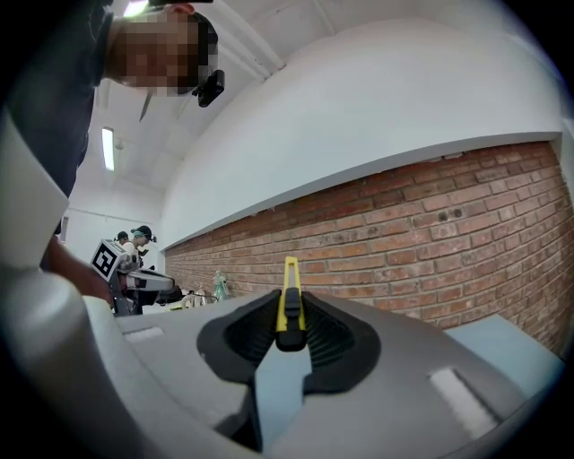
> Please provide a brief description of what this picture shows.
A wide-angle view from a gripper shows its black jaws around a yellow and black object above a grey surface, with a brick wall behind and a person leaning in at the upper left.
> Which one is deeper in the image, the spot at (355, 173) or the yellow utility knife at (288, 304)? Reply in plain English.
That would be the spot at (355, 173).
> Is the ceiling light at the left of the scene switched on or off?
Switched on
> distance the spot at (355, 173) and the spot at (179, 267)
Reply in plain English.
approx 2.462 meters
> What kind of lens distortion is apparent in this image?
Fisheye distortion with dark corners
> What distance is the spot at (209, 160) from the camera at? Reply in plain English.
1.165 meters from the camera.
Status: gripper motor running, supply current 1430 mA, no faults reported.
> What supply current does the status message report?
1430 mA
> which one closer to camera, the spot at (173, 293) or the spot at (292, 331)? Reply in plain English.
The spot at (292, 331) sits closer.
